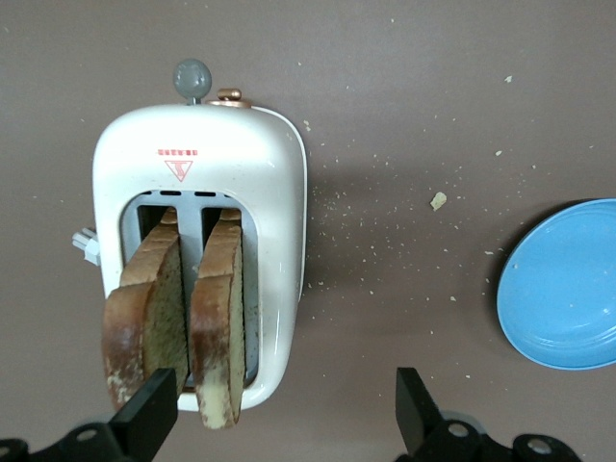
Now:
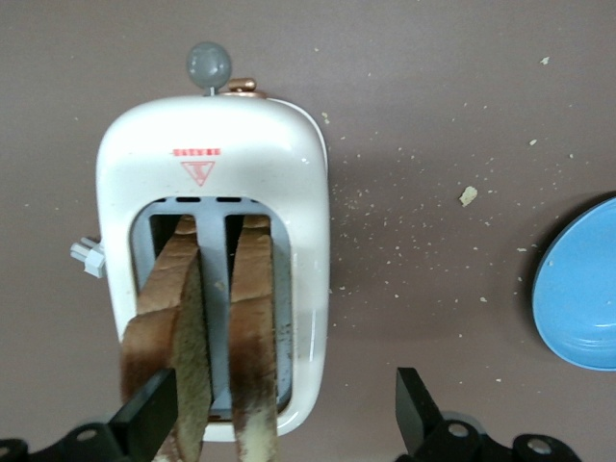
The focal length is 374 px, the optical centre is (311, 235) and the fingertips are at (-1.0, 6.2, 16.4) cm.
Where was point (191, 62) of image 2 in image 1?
[176, 75]
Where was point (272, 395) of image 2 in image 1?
[228, 357]
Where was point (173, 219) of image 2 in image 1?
[160, 211]
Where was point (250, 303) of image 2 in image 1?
[213, 279]
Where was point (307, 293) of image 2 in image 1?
[271, 277]
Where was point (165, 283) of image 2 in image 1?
[145, 262]
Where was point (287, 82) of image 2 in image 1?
[272, 92]
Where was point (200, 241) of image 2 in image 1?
[180, 229]
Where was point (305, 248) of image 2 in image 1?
[270, 238]
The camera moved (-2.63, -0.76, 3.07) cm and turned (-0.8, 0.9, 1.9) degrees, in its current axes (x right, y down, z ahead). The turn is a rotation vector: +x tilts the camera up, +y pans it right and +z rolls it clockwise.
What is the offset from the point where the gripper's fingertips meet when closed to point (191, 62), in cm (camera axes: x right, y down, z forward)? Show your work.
Match in image 1: (176, 75)
Lens distortion: small
With the camera's turn undone = (176, 75) rotated by (0.8, -0.9, -1.9) degrees = (163, 73)
Parallax in x = 163 - 191 = -28 px
Pixels from centre = 163 - 311 = -148 px
Depth = (focal length × move right - pixels from centre × move ahead) / parallax = (374 × (-2.63) - (-148) × 3.07) / (-28) = (-983.62 - (-454.36)) / (-28) = -529.26 / (-28) = 18.9 cm
Right of the camera = (x - centre x) × depth / focal length = (191 - 311) × 18.9 / 374 = -6.1 cm
Down from the camera = (y - centre y) × depth / focal length = (62 - 235) × 18.9 / 374 = -8.7 cm
From the fingertips = (right, down, depth) - fingertips = (-6.1, -8.7, 18.9) - (-1.0, 6.2, 16.4) = (-5.1, -14.9, 2.5) cm
Between the fingers? no
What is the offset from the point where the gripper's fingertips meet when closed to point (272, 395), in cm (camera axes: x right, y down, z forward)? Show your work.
Match in image 1: (228, 357)
Lens distortion: small
With the camera's turn undone = (228, 357) rotated by (0.8, -0.9, -1.9) degrees = (226, 354)
Parallax in x = 226 - 272 = -46 px
Pixels from centre = 226 - 311 = -85 px
Depth = (focal length × move right - pixels from centre × move ahead) / parallax = (374 × (-2.63) - (-85) × 3.07) / (-46) = (-983.62 - (-260.95)) / (-46) = -722.67 / (-46) = 15.7 cm
Right of the camera = (x - centre x) × depth / focal length = (272 - 311) × 15.7 / 374 = -1.6 cm
Down from the camera = (y - centre y) × depth / focal length = (395 - 235) × 15.7 / 374 = 6.7 cm
From the fingertips = (right, down, depth) - fingertips = (-1.6, 6.7, 15.7) - (-1.0, 6.2, 16.4) = (-0.6, 0.5, -0.7) cm
Between the fingers? yes
